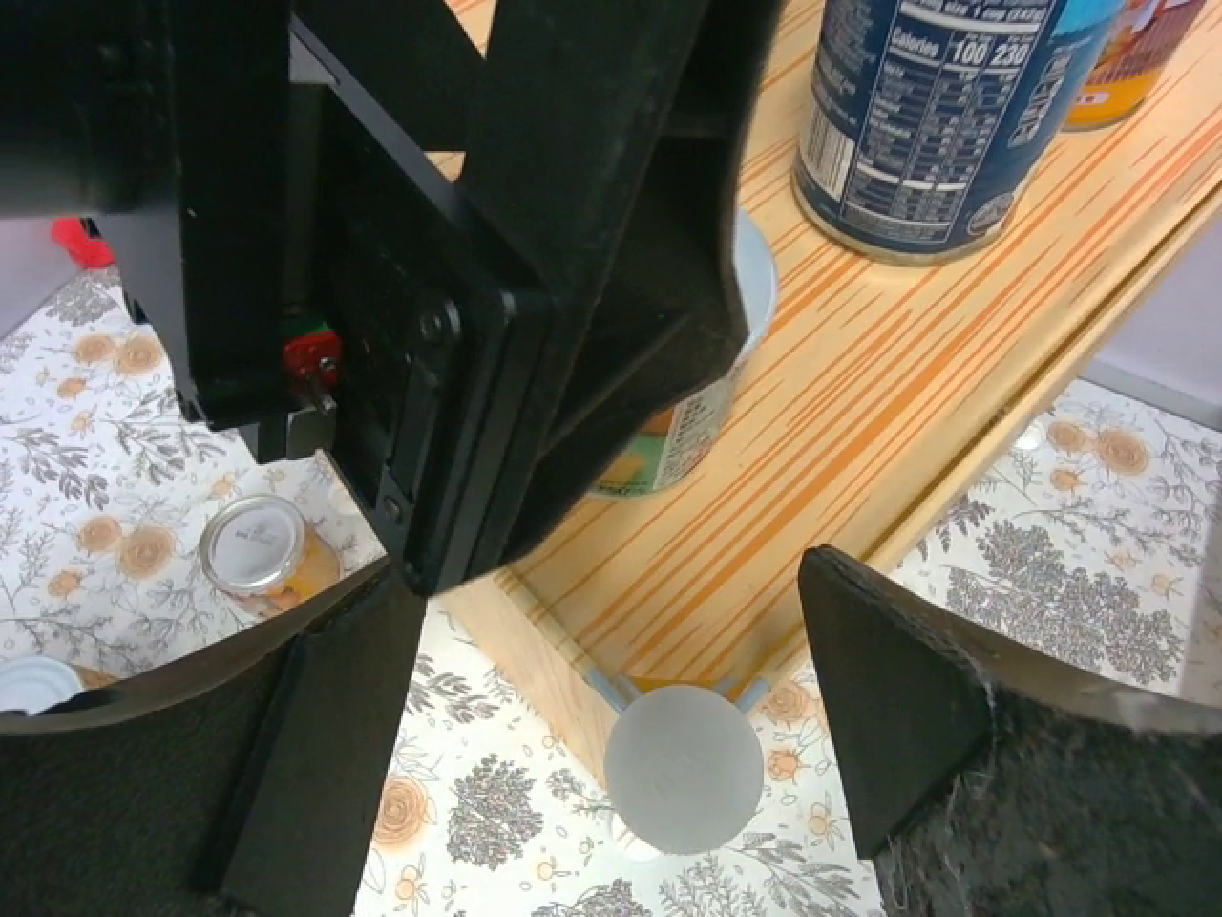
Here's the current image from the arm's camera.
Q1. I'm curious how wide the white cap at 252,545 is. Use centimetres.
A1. 6.4 centimetres

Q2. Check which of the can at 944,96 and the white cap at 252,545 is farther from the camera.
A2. the white cap

